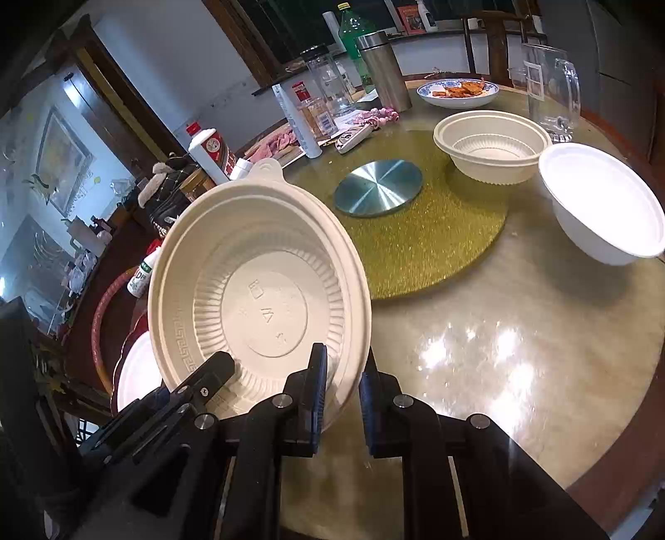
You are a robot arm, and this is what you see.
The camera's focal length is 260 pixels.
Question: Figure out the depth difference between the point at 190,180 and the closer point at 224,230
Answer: 31.3 cm

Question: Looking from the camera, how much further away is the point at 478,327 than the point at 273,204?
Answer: 6.8 cm

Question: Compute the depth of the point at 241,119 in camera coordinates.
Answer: 141.3 cm

